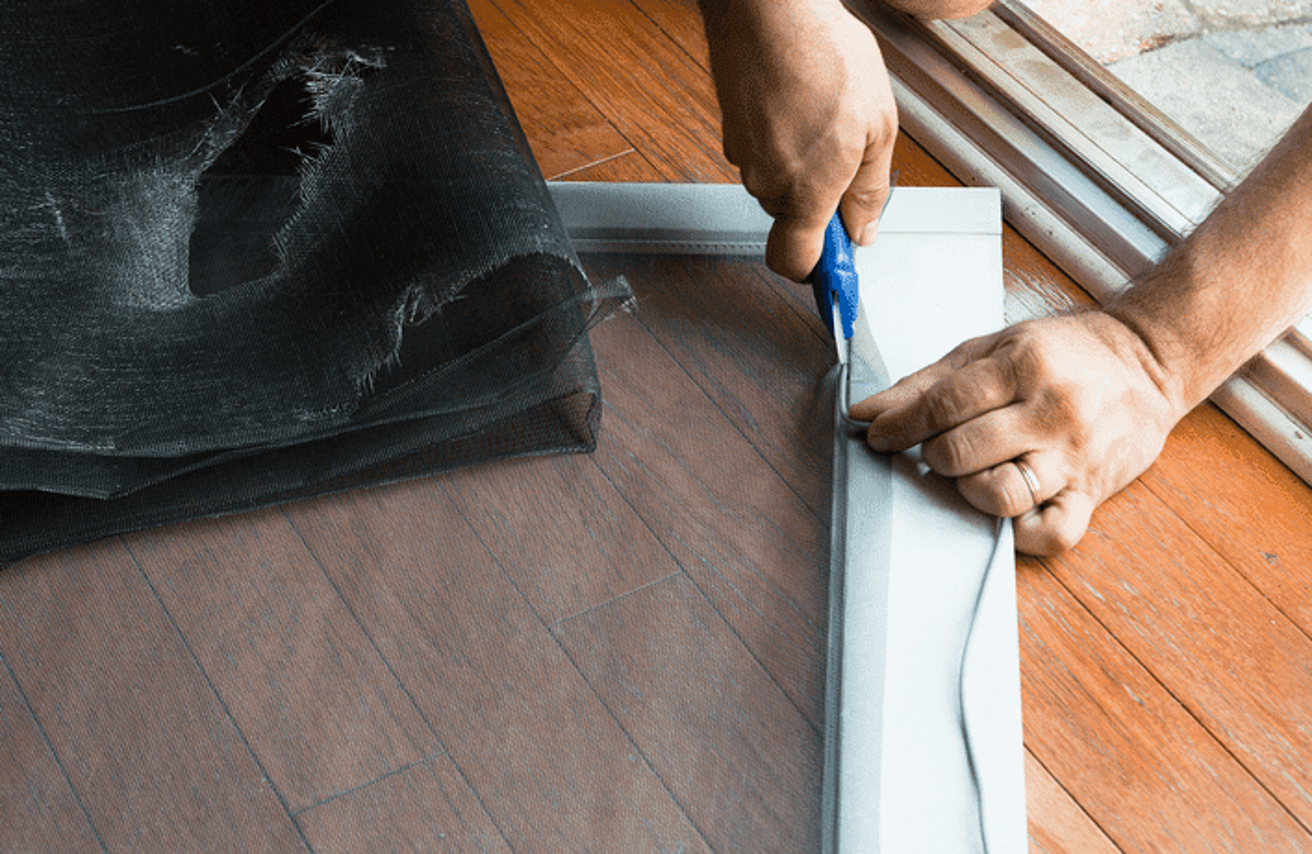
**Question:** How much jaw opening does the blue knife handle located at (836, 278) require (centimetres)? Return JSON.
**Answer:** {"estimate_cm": 2.2}

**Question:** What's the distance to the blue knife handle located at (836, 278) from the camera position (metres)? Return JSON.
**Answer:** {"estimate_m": 0.734}

